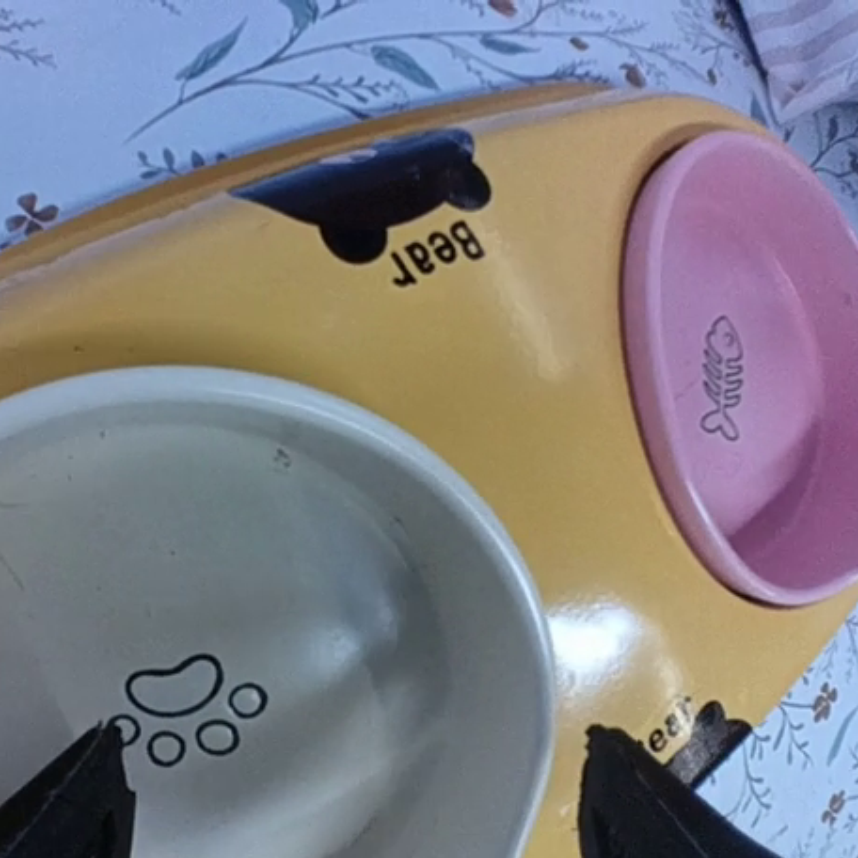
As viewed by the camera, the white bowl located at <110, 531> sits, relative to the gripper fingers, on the left.
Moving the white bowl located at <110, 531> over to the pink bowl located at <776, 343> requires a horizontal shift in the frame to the right.
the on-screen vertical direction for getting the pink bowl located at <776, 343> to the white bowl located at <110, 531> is down
